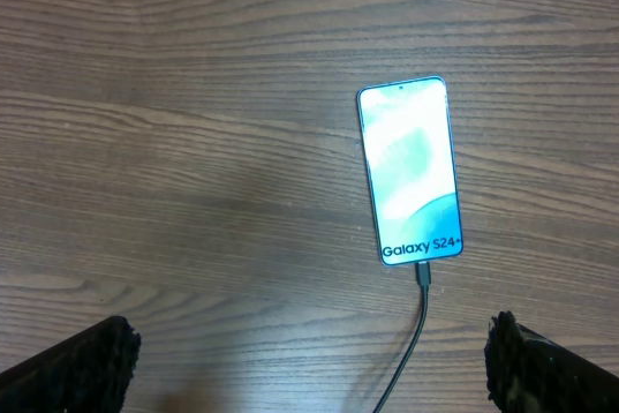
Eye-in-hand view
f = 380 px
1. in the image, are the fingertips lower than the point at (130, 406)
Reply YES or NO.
NO
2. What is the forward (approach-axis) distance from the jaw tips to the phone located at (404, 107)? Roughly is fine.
approx. 10 in
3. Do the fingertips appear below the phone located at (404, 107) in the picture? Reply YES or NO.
YES
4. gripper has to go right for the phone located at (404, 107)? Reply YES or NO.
YES
